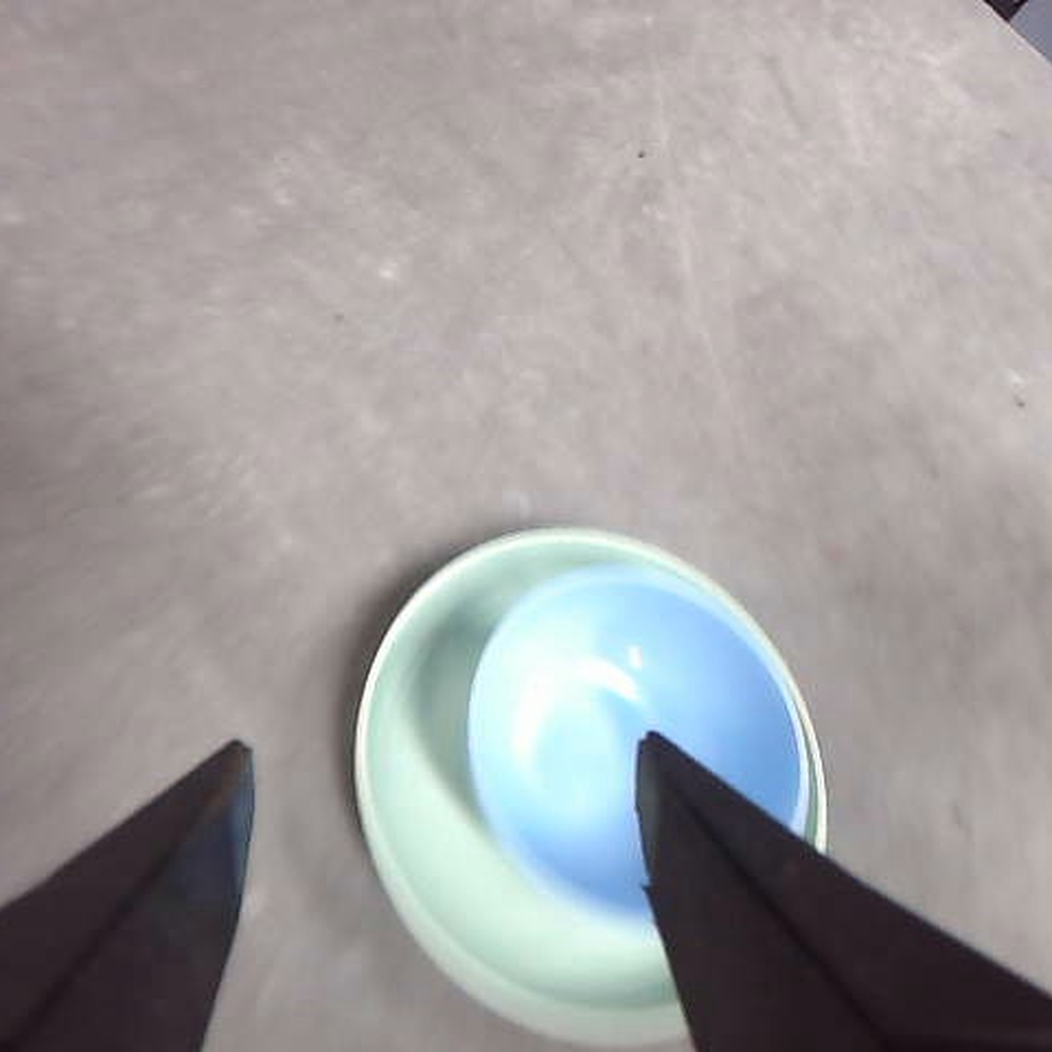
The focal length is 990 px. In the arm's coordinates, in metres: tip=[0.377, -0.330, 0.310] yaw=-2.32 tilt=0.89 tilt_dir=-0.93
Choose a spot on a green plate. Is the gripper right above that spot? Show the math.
Green plate: pixel (575, 974)
Going straight down, the gripper lands at: (286, 981)
Gap right in the picture: about 0.112 m
Gap up in the picture: about 0.004 m
Picture right, in the arm's axes = (cos(yaw), sin(yaw)) = (cos(-2.32), sin(-2.32)) = (-0.681, -0.732)
Picture up, in the arm's axes = (-sin(yaw), cos(yaw)) = (0.732, -0.681)
Move = gap right * picture right + gap up * picture up = 0.112 * (-0.681, -0.732) + 0.004 * (0.732, -0.681) = (-0.073, -0.085) m
Target = tip + move = (0.377, -0.330) + (-0.073, -0.085) = (0.304, -0.415) m
Distance to move = sqrt((-0.073)^2 + (-0.085)^2) = 0.112 m
Lined up (within 0.02 m)? 0.112 >= 0.02, so no
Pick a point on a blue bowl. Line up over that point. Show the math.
Blue bowl: pixel (610, 656)
Going straight down, the gripper lands at: (286, 981)
Gap right in the picture: about 0.128 m
Gap up in the picture: about 0.129 m
Picture right, in the arm's axes = (cos(yaw), sin(yaw)) = (cos(-2.32), sin(-2.32)) = (-0.681, -0.732)
Picture up, in the arm's axes = (-sin(yaw), cos(yaw)) = (0.732, -0.681)
Move = gap right * picture right + gap up * picture up = 0.128 * (-0.681, -0.732) + 0.129 * (0.732, -0.681) = (0.007, -0.182) m
Target = tip + move = (0.377, -0.330) + (0.007, -0.182) = (0.384, -0.512) m
Distance to move = sqrt(0.007^2 + (-0.182)^2) = 0.182 m
Lined up already (within 0.02 m)? 0.182 >= 0.02, so no
